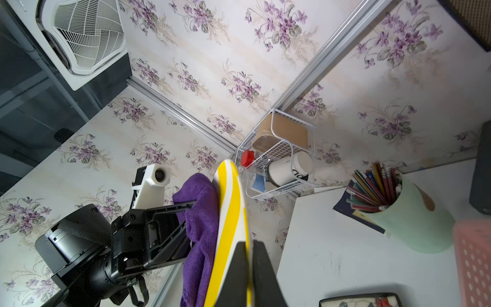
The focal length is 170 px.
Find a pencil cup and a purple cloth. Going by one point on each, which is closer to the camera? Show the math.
Pencil cup: at (420, 222), depth ≈ 31.9 cm
Purple cloth: at (198, 190), depth ≈ 21.8 cm
Depths: 21.8 < 31.9
Closer to the camera: purple cloth
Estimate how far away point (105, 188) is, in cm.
60.6
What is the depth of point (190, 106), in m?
0.739
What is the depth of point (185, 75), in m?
0.619
